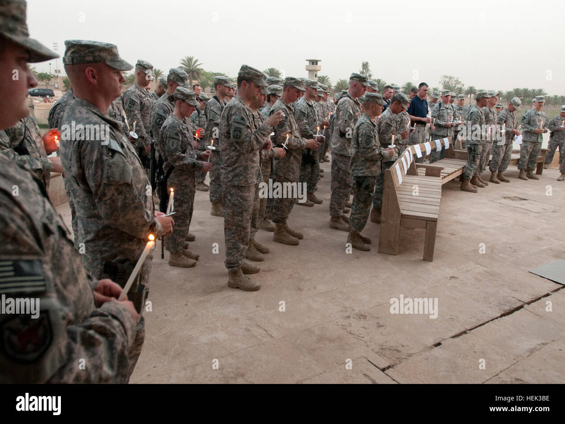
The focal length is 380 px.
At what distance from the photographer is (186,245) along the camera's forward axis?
5122mm

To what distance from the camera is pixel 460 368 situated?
9.71 feet

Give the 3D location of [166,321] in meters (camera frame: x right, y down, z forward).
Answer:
(-1.05, 0.99, 3.48)

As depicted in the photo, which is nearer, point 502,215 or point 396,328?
point 396,328

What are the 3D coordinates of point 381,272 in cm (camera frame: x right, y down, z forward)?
(121, 74, 467)

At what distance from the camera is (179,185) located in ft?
14.8

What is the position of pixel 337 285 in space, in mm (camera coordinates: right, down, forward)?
(610, 818, 4273)

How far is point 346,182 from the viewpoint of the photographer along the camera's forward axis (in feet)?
20.3

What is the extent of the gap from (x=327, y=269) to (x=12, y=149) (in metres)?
3.37

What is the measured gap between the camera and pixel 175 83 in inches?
215

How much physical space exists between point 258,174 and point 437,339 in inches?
95.9

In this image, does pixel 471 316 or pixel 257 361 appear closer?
pixel 257 361

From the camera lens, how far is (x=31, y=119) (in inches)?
125

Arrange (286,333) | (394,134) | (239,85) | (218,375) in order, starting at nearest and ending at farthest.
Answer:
(218,375), (286,333), (239,85), (394,134)

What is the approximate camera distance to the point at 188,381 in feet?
8.86

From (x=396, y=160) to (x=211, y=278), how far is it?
11.9 ft

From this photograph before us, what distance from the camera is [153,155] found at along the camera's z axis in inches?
190

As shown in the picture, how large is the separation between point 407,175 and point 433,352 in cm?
494

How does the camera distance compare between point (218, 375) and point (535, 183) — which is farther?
point (535, 183)

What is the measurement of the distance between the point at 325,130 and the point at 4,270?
10.2m

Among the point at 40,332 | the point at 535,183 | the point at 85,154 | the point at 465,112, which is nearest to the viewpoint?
the point at 40,332

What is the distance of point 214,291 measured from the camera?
409 centimetres

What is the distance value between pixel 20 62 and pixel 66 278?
1.96 ft
